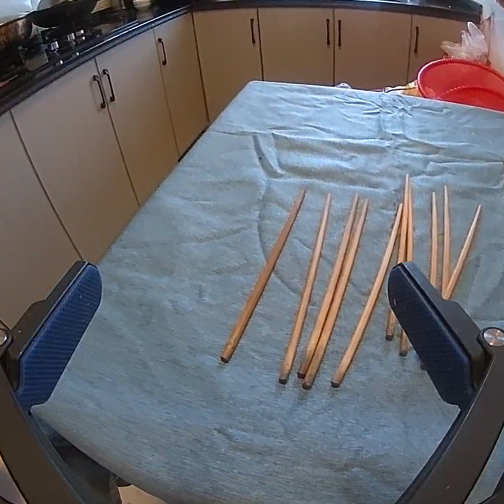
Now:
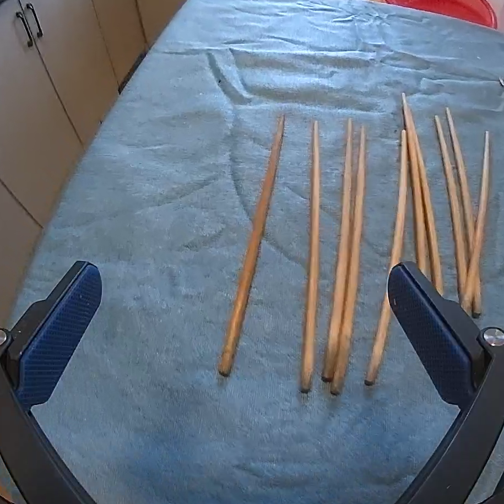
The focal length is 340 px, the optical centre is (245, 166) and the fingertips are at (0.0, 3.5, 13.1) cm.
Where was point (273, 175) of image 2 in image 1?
[288, 230]
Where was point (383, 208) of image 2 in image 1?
[371, 261]
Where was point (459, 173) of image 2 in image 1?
[443, 238]
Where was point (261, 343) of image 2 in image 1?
[256, 343]
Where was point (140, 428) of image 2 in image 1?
[150, 391]
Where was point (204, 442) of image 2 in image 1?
[196, 407]
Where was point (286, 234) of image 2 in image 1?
[290, 272]
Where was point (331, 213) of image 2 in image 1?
[328, 261]
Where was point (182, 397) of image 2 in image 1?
[188, 372]
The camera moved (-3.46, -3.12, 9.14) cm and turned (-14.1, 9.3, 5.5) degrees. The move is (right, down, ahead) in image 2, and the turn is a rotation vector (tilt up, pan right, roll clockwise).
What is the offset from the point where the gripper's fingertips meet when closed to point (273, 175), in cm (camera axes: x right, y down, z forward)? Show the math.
Match in image 1: (288, 230)
Lens distortion: small
Without the rotation = (288, 230) rotated by (14.1, -9.3, -5.5) degrees = (234, 144)
Shift in x = 234 − 273 = -39 px
Pixels from centre = 234 − 245 = -11 px
Depth = (focal length × move right − pixels from centre × move ahead) / shift = (340 × (-3.46) − (-11) × 9.14) / (-39) = (-1176.4 − (-100.54)) / (-39) = -1075.86 / (-39) = 27.6 cm
Right of the camera = (x − centre x) × depth / focal length = (273 − 245) × 27.6 / 340 = 2.3 cm
Down from the camera = (y − centre y) × depth / focal length = (175 − 166) × 27.6 / 340 = 0.7 cm
Offset = (right, down, depth) − fingertips = (2.3, 0.7, 27.6) − (0.0, 3.5, 13.1) = (2.3, -2.8, 14.5) cm
Is that point where the fingertips would close? no
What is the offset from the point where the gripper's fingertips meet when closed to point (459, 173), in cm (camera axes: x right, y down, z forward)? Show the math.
Match in image 1: (443, 238)
Lens distortion: noticeable, but triangulation still works here
Without the rotation = (443, 238) rotated by (14.1, -9.3, -5.5) degrees = (374, 136)
Shift in x = 374 − 459 = -85 px
Pixels from centre = 374 − 245 = 129 px
Depth = (focal length × move right − pixels from centre × move ahead) / shift = (340 × (-3.46) − 129 × 9.14) / (-85) = (-1176.4 − 1179.06) / (-85) = -2355.46 / (-85) = 27.7 cm
Right of the camera ≈ 20.4 cm
Down from the camera ≈ 0.7 cm
Offset = (right, down, depth) − fingertips = (20.4, 0.7, 27.7) − (0.0, 3.5, 13.1) = (20.4, -2.8, 14.6) cm
Is that point where the fingertips would close? no
